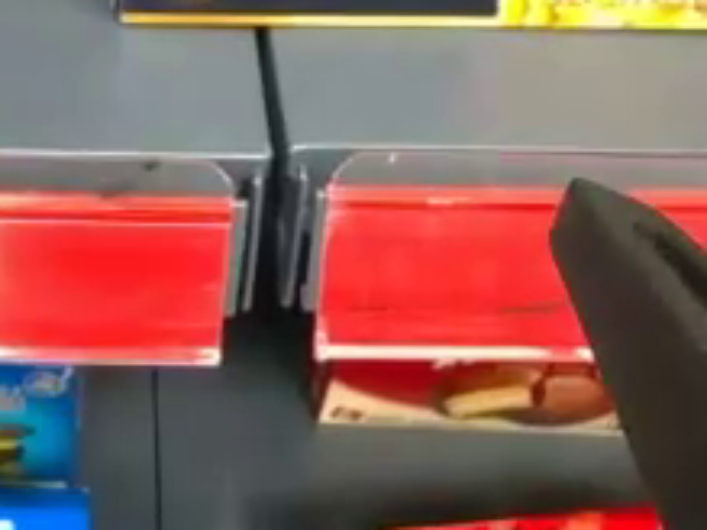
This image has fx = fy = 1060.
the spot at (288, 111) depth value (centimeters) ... 24
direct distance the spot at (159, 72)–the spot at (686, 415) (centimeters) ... 17
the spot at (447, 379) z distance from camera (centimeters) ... 65
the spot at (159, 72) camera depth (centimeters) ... 24
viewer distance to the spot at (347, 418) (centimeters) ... 67
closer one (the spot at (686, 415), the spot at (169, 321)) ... spot at (686, 415)
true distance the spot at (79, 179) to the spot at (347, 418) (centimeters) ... 47
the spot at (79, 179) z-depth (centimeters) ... 22
